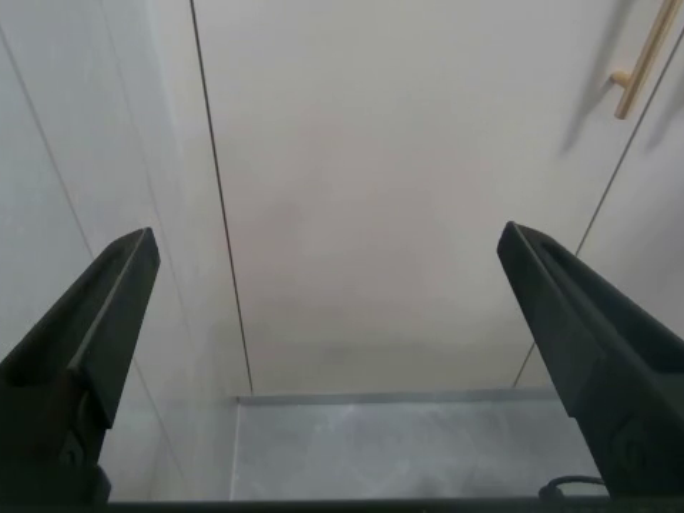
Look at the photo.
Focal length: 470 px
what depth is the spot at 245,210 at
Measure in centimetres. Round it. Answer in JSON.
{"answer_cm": 51}
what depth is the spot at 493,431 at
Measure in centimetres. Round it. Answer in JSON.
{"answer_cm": 80}
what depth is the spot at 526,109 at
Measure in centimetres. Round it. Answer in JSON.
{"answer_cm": 47}
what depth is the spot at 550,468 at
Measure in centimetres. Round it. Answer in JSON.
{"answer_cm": 76}
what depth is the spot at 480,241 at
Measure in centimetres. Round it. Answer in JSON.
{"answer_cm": 57}
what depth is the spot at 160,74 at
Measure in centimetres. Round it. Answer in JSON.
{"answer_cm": 41}
